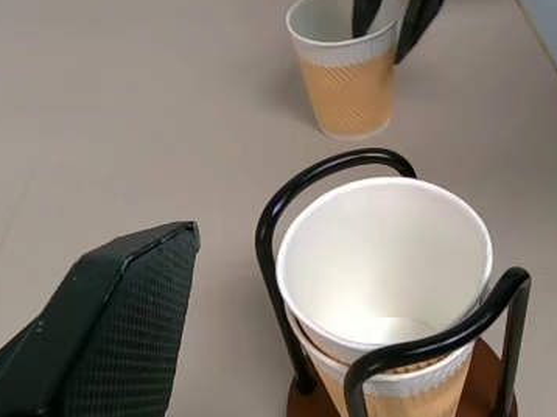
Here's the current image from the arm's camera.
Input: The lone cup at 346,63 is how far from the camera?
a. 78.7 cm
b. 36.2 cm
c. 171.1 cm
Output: b. 36.2 cm
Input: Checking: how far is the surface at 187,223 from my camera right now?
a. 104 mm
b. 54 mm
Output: a. 104 mm
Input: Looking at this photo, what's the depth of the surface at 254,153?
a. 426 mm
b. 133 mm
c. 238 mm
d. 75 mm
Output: a. 426 mm
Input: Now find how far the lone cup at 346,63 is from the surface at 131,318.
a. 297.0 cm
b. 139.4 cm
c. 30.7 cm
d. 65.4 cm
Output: c. 30.7 cm
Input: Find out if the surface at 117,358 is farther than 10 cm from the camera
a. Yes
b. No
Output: b. No
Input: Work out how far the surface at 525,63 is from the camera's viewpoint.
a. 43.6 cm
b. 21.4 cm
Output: a. 43.6 cm
